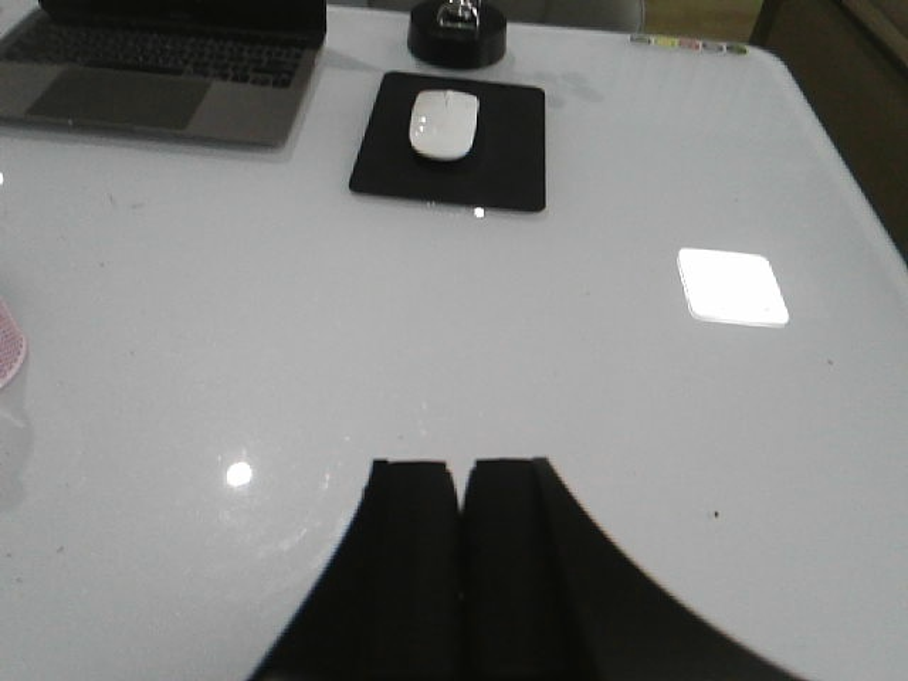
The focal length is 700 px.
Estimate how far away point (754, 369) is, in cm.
46.8
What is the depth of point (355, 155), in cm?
61.1
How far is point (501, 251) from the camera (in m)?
0.534
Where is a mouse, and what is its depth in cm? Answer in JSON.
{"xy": [443, 119], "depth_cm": 61.8}
